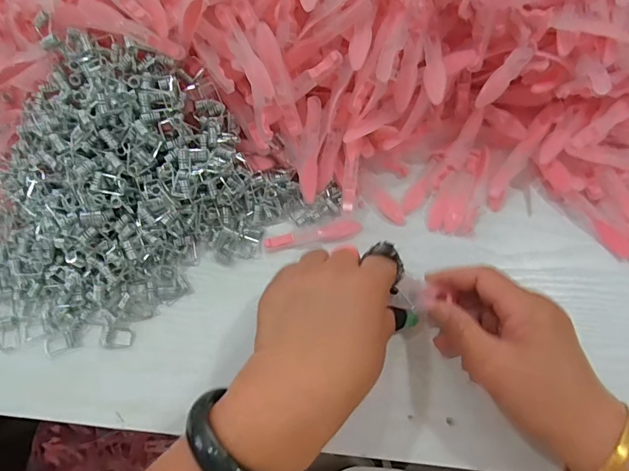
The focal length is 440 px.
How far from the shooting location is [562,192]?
34.8cm

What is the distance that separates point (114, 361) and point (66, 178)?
0.137 m

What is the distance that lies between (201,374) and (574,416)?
0.770 feet

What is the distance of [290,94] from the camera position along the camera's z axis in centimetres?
32.4

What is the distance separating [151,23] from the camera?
1.033 ft

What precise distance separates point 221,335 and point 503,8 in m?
0.314

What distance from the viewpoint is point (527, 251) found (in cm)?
34.5

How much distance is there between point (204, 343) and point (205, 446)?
11.5 cm

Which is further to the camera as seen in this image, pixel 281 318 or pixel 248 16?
pixel 248 16

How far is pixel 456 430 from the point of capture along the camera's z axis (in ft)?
0.980

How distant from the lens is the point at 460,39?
348mm

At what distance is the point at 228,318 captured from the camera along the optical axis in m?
0.329

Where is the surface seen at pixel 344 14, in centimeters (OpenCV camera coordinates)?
(2.1, -15.6, 30.9)

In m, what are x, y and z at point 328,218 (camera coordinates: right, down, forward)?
(0.011, -0.013, 0.356)

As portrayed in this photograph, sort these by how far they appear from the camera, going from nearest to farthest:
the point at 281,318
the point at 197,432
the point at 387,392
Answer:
the point at 197,432 < the point at 281,318 < the point at 387,392

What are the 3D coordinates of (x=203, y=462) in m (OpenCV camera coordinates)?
(-0.053, 0.109, 0.211)

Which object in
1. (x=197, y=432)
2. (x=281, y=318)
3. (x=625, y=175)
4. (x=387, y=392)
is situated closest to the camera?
(x=197, y=432)

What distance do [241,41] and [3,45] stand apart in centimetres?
21.0

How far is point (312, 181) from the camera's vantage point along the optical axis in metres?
0.337

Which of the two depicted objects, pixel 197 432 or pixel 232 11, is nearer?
pixel 197 432

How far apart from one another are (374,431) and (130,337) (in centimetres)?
18.8

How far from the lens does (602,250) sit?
0.342 m

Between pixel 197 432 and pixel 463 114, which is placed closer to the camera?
pixel 197 432
